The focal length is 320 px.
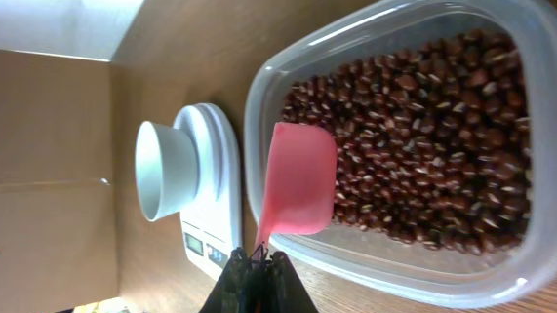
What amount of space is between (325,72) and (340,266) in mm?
107

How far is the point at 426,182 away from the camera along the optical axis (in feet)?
0.502

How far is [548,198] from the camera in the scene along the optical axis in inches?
3.48

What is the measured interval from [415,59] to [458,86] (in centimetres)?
2.4

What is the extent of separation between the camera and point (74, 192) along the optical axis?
3.290 feet

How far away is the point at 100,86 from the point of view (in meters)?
1.061

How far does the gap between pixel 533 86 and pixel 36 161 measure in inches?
46.72

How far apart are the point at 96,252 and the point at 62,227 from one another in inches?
5.24

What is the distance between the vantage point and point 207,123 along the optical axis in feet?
1.165

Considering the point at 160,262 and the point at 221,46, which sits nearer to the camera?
the point at 221,46

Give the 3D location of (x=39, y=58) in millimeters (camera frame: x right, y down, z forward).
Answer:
(-761, -314, 964)

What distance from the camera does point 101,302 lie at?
1.043 metres

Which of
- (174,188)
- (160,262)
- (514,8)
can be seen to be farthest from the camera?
(160,262)

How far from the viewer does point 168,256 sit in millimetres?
604

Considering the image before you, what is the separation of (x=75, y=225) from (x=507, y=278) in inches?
46.39

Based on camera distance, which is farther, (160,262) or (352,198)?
(160,262)

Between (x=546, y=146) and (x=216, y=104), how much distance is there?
36.7 centimetres

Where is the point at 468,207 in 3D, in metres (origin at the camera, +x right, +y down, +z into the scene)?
(0.080, 0.021, 0.136)

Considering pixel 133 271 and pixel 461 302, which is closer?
pixel 461 302

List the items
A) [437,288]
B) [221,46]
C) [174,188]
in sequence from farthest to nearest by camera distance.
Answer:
[221,46], [174,188], [437,288]

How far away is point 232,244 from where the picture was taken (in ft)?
1.148

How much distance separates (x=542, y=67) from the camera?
0.090 meters

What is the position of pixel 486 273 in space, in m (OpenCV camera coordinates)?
(0.069, 0.039, 0.108)
